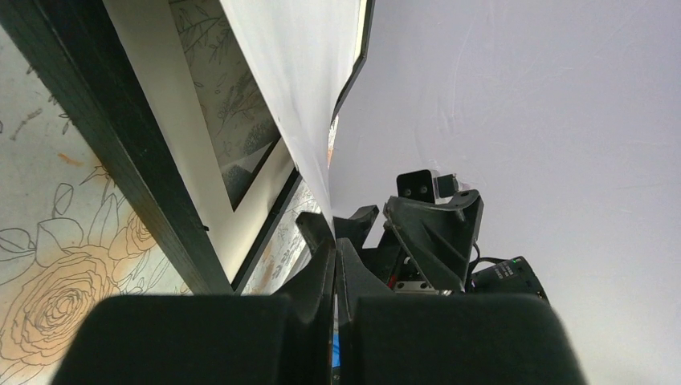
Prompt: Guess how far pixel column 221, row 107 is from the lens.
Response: 170 mm.

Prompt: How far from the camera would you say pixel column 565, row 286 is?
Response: 591 mm.

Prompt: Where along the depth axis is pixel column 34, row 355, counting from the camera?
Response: 110 mm.

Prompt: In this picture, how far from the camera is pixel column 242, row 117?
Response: 195 mm.

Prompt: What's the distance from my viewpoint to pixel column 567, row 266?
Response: 568 mm.

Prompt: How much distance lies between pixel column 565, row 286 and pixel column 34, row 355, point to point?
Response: 692 mm.

